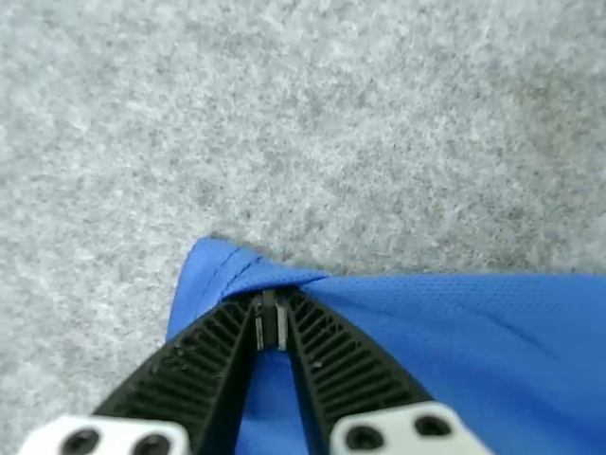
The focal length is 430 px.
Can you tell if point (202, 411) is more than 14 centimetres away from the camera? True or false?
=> false
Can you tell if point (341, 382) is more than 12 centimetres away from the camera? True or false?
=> false
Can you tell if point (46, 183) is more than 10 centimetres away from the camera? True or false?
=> true
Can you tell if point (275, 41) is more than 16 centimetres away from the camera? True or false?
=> false
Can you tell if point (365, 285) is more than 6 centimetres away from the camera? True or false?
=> true
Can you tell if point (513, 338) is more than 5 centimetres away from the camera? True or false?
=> true
